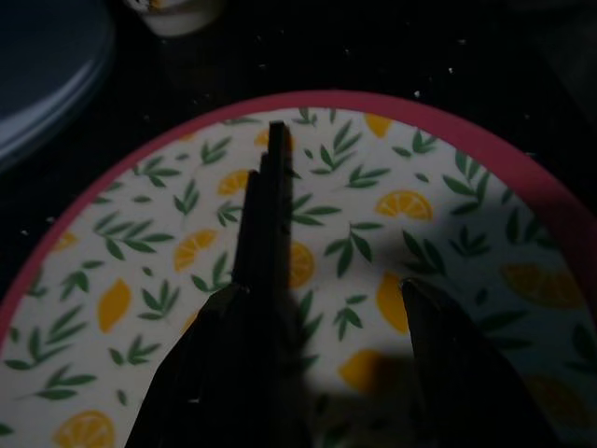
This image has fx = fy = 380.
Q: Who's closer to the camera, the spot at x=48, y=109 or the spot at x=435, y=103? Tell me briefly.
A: The spot at x=435, y=103.
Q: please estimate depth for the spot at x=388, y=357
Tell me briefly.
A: Looks like 116 mm.
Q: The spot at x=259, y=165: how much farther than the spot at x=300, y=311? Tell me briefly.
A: Estimated 34 mm.
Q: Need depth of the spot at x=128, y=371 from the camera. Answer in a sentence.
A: I'd estimate 129 mm.
